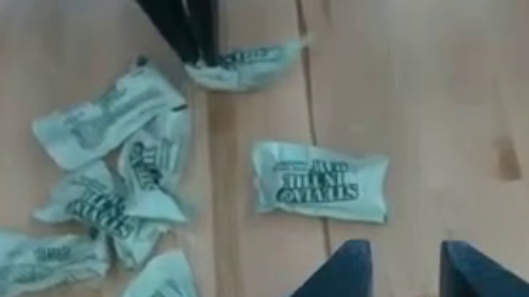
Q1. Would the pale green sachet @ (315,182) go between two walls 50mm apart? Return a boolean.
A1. True

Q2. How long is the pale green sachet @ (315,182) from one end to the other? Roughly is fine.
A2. 51mm.

